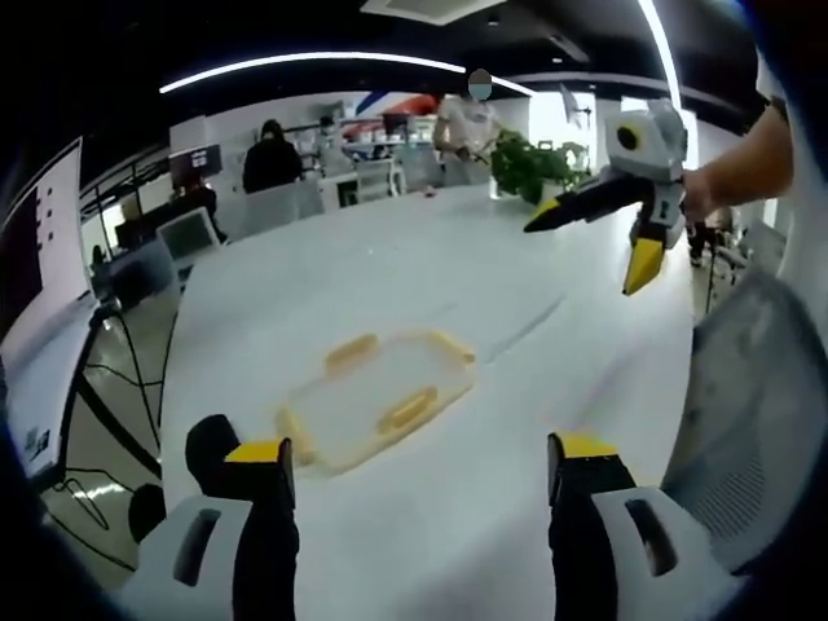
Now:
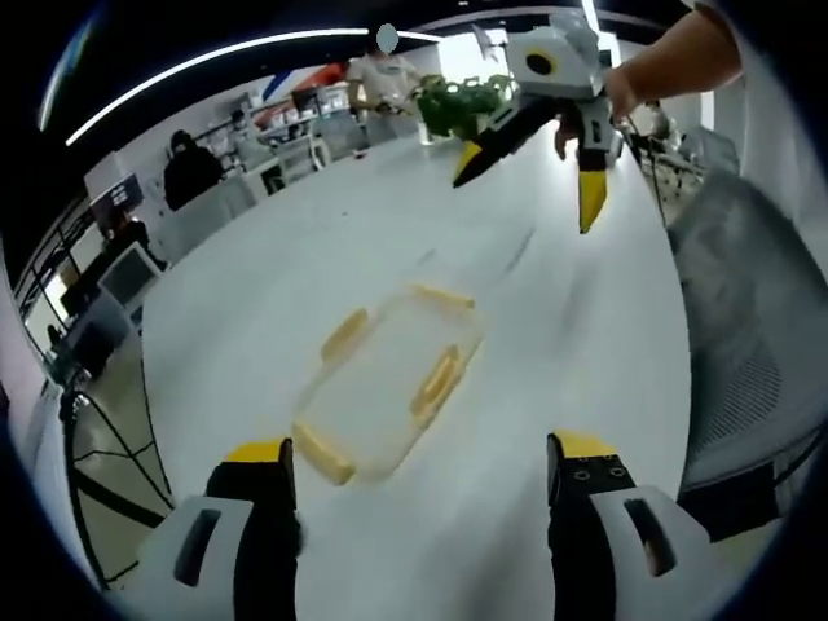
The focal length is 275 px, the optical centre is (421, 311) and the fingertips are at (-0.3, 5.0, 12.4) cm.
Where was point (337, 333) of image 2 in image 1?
[344, 347]
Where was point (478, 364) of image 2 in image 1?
[456, 408]
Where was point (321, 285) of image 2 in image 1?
[350, 304]
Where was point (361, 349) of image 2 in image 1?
[361, 370]
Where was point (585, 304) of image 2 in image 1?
[582, 379]
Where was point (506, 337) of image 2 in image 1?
[491, 393]
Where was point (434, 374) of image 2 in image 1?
[404, 405]
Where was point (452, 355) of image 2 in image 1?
[428, 394]
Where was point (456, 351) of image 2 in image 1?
[434, 392]
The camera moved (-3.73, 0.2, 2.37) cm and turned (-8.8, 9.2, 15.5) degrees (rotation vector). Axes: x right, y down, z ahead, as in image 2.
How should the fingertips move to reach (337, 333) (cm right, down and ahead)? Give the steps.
In image 1: (344, 347)
Lens distortion: small
Without the rotation = (344, 347) rotated by (8.8, -9.2, -15.5) degrees = (303, 332)
Parallax in x = 303 − 337 = -34 px
Pixels from centre = 303 − 421 = -118 px
Depth = (focal length × move right − pixels from centre × move ahead) ÷ parallax = (275 × (-3.73) − (-118) × 2.37) ÷ (-34) = (-1025.75 − (-279.66)) ÷ (-34) = -746.09 ÷ (-34) = 21.9 cm
Right of the camera ≈ -6.9 cm
Down from the camera ≈ 1.8 cm
From the fingertips = (right, down, depth) − fingertips = (-6.9, 1.8, 21.9) − (-0.3, 5.0, 12.4) = (-6.6, -3.2, 9.5) cm
Between the fingers? no
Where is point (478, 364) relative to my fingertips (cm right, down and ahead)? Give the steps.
In image 1: (456, 408)
Lens distortion: small
Without the rotation = (456, 408) rotated by (8.8, -9.2, -15.5) degrees = (429, 356)
Parallax in x = 429 − 478 = -49 px
Pixels from centre = 429 − 421 = 8 px
Depth = (focal length × move right − pixels from centre × move ahead) ÷ parallax = (275 × (-3.73) − 8 × 2.37) ÷ (-49) = (-1025.75 − 18.96) ÷ (-49) = -1044.71 ÷ (-49) = 21.3 cm
Right of the camera ≈ 4.6 cm
Down from the camera ≈ 4.2 cm
From the fingertips = (right, down, depth) − fingertips = (4.6, 4.2, 21.3) − (-0.3, 5.0, 12.4) = (4.9, -0.8, 8.9) cm
Between the fingers? no
